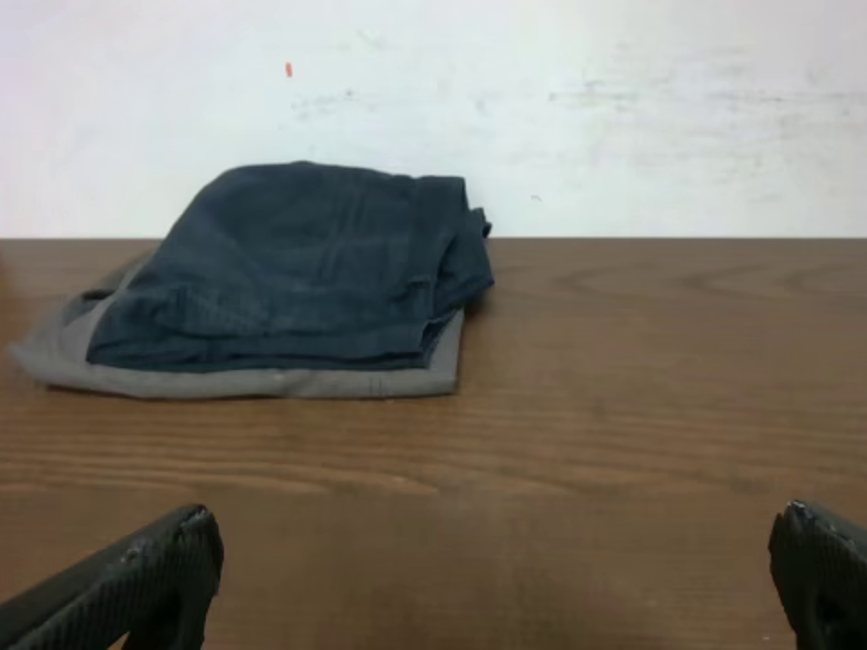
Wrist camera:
Input: Which direction, left or right, aligns the end effector with the black garment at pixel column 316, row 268? Tell me briefly.
Output: left
Input: Give me the depth of the black garment. Answer in a sentence.
Output: The camera is 45.2 cm from the black garment.
